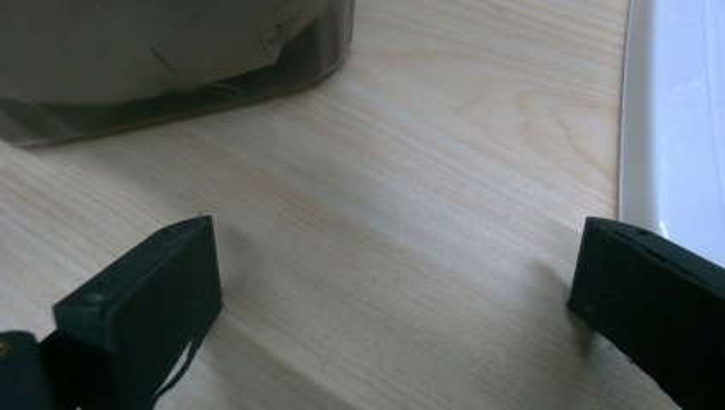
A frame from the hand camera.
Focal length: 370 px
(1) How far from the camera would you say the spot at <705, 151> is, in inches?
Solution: around 4.5 in
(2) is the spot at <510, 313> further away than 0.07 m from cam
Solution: yes
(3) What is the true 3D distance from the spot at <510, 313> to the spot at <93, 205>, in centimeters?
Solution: around 12.2 cm
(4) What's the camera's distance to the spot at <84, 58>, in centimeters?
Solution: around 9.3 cm
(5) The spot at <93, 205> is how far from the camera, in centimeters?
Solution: around 11.0 cm
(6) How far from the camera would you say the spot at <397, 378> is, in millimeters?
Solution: around 89 mm
